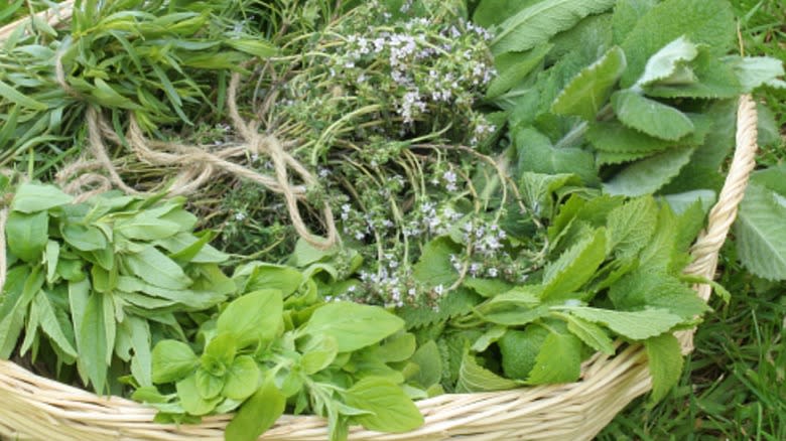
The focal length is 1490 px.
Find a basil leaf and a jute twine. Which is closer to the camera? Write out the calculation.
Basil leaf: pixel (353, 324), depth: about 70.6 cm
Jute twine: pixel (193, 164), depth: about 81.2 cm
Depths: 70.6 < 81.2
Answer: basil leaf
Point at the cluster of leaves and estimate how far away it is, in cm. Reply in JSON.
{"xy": [577, 298], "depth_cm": 73.9}
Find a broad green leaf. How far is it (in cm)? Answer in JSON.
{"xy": [629, 320], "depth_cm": 71.8}
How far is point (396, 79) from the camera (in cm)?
79.4
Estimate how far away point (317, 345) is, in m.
0.698
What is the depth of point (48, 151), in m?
0.831
